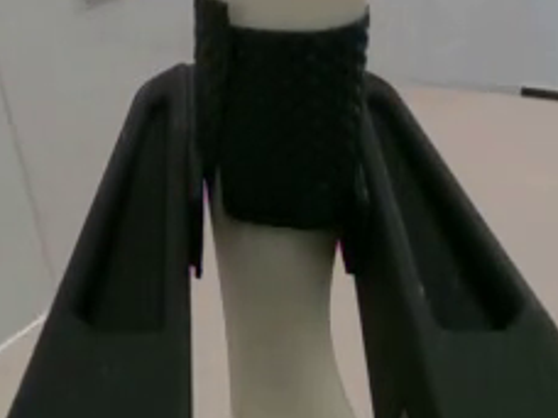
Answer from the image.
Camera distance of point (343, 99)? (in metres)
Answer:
0.092 m.
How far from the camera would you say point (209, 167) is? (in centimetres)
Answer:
9.7 cm.
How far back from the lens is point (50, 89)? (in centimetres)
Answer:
70.3 cm.
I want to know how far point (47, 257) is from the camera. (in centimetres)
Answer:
73.8 cm.
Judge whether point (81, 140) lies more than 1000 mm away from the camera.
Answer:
No.
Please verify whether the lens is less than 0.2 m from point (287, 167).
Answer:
Yes.
